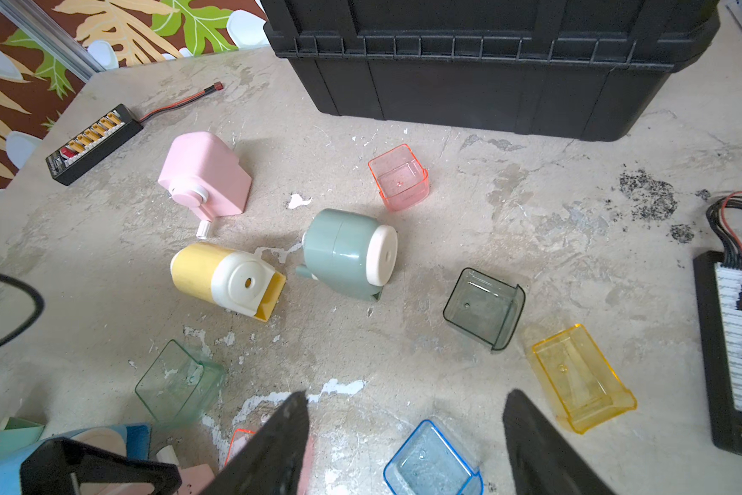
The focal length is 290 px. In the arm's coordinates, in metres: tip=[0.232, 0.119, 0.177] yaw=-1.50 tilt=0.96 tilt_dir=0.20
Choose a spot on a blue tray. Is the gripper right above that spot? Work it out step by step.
Blue tray: at (432, 464)
Where the gripper would land: (442, 406)
Error right in the image ≈ -0.010 m
Error up in the image ≈ -0.038 m
Image right, in the arm's axes = (cos(yaw), sin(yaw)) = (cos(-1.50), sin(-1.50)) = (0.071, -0.997)
Image up, in the arm's axes = (-sin(yaw), cos(yaw)) = (0.997, 0.071)
Move = error right × image right + error up × image up = -0.010 × (0.071, -0.997) + (-0.038) × (0.997, 0.071) = (-0.039, 0.007) m
New position = tip + move = (0.232, 0.119) + (-0.039, 0.007) = (0.193, 0.126) m
Length of the move = √((-0.039)² + 0.007²) = 0.040 m
Lined up (within 0.02 m)? 0.040 ≥ 0.02, so no
